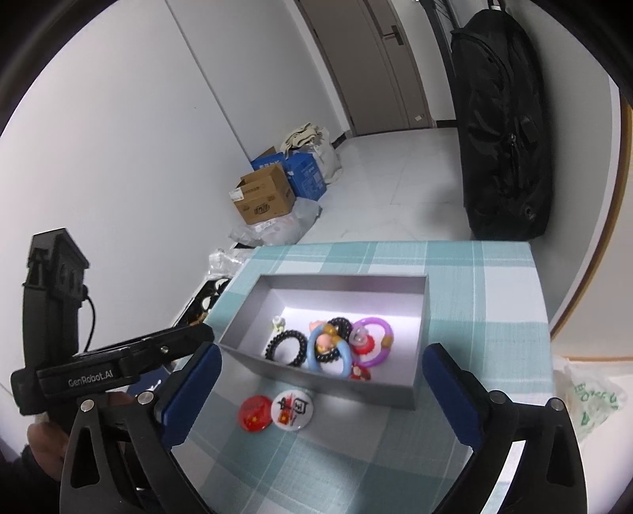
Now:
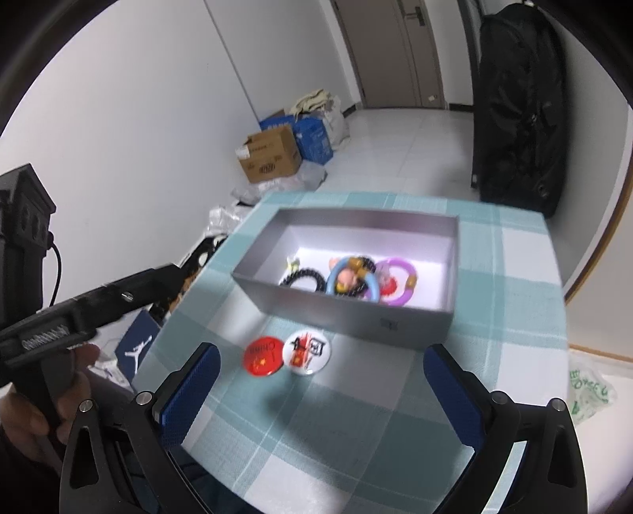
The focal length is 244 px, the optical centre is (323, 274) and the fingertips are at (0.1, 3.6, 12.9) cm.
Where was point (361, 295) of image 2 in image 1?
[337, 358]
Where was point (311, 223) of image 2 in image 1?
[292, 286]
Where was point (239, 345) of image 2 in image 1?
[234, 403]
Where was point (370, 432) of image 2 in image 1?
[349, 481]
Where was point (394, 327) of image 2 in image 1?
[365, 395]
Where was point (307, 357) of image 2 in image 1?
[292, 415]
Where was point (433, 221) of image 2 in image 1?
[404, 281]
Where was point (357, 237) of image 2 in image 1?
[336, 298]
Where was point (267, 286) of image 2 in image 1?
[250, 357]
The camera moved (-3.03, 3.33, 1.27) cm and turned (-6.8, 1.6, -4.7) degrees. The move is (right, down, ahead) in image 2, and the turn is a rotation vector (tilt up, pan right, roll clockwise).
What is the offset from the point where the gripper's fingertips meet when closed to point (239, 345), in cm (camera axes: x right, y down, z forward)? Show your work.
Same point in image 1: (234, 403)
Lens distortion: too large to triangulate
Depth by eye ≈ 22.8 cm
Right of the camera ≈ -8.5 cm
Down from the camera ≈ 7.1 cm
From the fingertips = (right, down, depth) − fingertips = (-8.5, 7.1, 22.8) − (0.1, 3.6, 12.9) = (-8.6, 3.5, 9.9) cm
Between the fingers? no
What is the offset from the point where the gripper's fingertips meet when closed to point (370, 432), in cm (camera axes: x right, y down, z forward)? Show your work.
Same point in image 1: (349, 481)
Lens distortion: too large to triangulate
Depth by eye ≈ 14.7 cm
Right of the camera ≈ 3.4 cm
Down from the camera ≈ 11.4 cm
From the fingertips = (right, down, depth) − fingertips = (3.4, 11.4, 14.7) − (0.1, 3.6, 12.9) = (3.3, 7.8, 1.8) cm
Between the fingers? no
